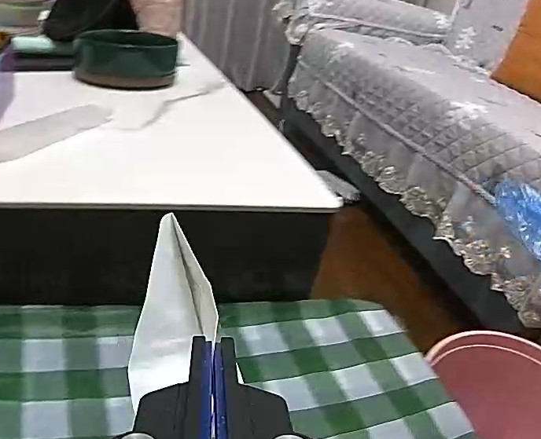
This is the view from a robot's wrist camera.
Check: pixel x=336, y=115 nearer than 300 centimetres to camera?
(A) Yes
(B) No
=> (A)
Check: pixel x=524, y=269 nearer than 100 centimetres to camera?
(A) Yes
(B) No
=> (A)
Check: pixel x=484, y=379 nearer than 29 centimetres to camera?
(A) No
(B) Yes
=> (A)
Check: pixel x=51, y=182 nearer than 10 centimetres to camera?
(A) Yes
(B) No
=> (B)
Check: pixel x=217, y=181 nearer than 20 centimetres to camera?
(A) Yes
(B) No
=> (B)
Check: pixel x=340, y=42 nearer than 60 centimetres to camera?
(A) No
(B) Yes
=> (A)
